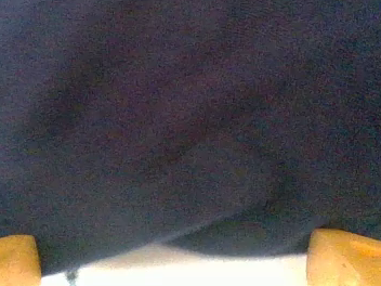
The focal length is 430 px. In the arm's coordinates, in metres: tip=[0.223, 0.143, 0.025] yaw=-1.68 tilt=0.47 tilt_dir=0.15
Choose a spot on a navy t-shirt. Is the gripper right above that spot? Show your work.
Navy t-shirt: at (141, 51)
Going straight down, the gripper lands at: (174, 248)
Gap right in the picture ≈ -0.007 m
Gap up in the picture ≈ 0.046 m
Picture right, in the arm's axes = (cos(yaw), sin(yaw)) = (cos(-1.68), sin(-1.68)) = (-0.109, -0.994)
Picture up, in the arm's axes = (-sin(yaw), cos(yaw)) = (0.994, -0.109)
Move = gap right * picture right + gap up * picture up = -0.007 * (-0.109, -0.994) + 0.046 * (0.994, -0.109) = (0.046, 0.002) m
Goal = tip + move = (0.223, 0.143) + (0.046, 0.002) = (0.269, 0.145) m
Length of the move = sqrt(0.046^2 + 0.002^2) = 0.046 m
Lined up (within 0.02 m)? 0.046 >= 0.02, so no
